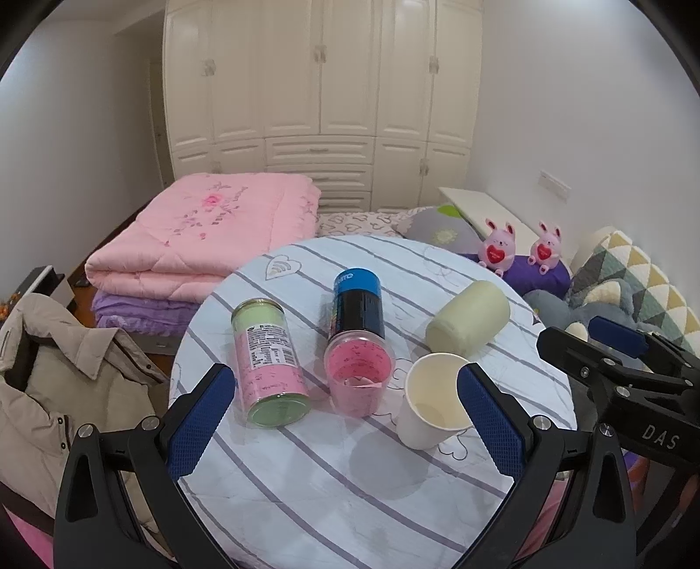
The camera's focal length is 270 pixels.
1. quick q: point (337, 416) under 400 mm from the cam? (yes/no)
Yes
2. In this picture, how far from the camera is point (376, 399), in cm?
23.2 cm
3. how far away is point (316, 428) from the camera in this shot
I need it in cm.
24.3 cm
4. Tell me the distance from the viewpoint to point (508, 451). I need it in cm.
6.2 cm
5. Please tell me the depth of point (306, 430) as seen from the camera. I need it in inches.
9.5 in
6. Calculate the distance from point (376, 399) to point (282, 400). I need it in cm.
8.5 cm
